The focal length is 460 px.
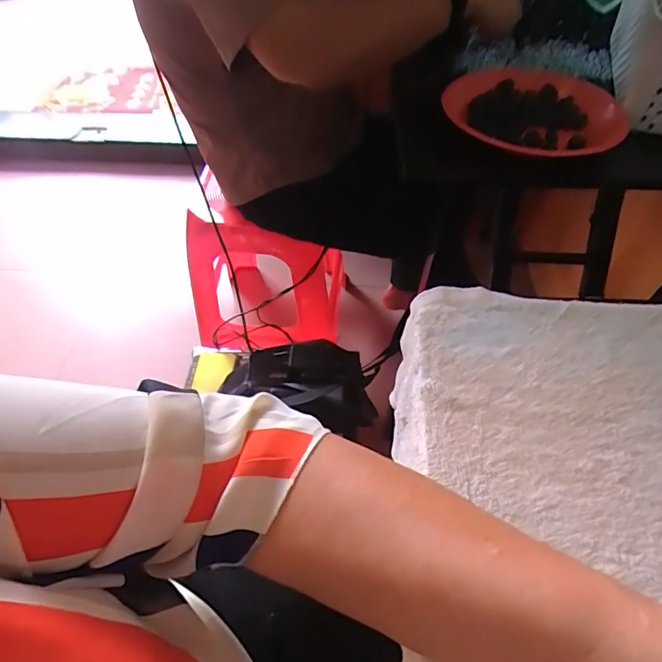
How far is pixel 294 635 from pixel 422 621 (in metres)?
0.207

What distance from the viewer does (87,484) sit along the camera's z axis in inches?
7.99

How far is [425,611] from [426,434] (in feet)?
0.372

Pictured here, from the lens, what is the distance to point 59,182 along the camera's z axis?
5.727ft

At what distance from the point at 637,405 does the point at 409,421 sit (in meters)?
0.156

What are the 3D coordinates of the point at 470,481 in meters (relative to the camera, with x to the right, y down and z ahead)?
(0.085, 0.092, 0.280)

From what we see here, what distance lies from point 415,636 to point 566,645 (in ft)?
0.229

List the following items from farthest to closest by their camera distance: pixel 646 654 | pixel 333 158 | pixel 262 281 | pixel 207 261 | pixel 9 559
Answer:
pixel 262 281 → pixel 207 261 → pixel 333 158 → pixel 9 559 → pixel 646 654

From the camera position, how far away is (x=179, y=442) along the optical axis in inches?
9.58

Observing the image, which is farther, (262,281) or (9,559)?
(262,281)

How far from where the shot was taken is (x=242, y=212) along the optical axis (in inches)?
33.20

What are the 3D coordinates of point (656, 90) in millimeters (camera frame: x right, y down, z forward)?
(346, -256, 489)

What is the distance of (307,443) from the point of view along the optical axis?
0.848 feet

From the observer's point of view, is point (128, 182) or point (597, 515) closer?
point (597, 515)

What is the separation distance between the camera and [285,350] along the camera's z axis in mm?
808

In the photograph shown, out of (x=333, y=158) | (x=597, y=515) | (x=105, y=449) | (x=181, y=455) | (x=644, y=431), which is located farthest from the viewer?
(x=333, y=158)

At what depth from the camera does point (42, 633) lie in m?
0.162

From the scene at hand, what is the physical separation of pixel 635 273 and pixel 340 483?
0.920 m

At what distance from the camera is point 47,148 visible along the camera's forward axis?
1.707m

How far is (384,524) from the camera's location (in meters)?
0.221

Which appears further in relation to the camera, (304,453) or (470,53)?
(470,53)

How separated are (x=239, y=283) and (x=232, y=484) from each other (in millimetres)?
1283

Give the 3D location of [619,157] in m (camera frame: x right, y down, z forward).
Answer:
(0.337, -0.203, 0.538)
